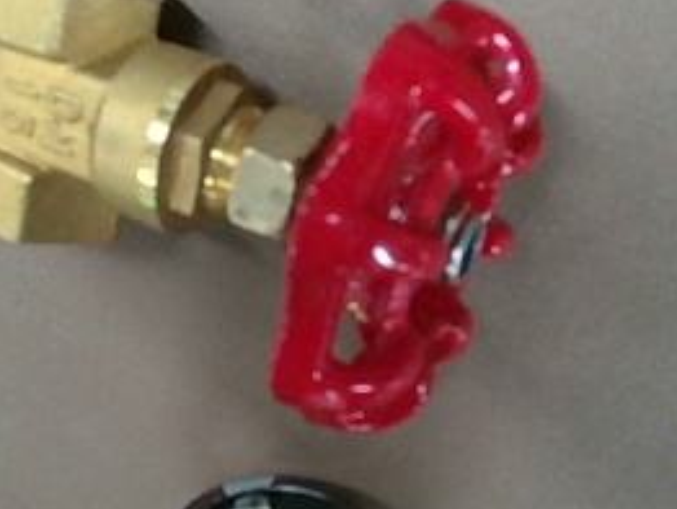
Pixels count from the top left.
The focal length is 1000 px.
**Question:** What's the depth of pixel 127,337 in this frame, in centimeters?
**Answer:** 15.7 centimeters.

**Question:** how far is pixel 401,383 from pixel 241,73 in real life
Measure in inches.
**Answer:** 1.8 inches.

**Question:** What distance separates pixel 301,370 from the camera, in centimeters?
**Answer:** 10.4 centimeters.

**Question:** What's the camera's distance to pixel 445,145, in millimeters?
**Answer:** 102 millimeters.

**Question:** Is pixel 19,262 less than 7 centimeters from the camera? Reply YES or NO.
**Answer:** NO.

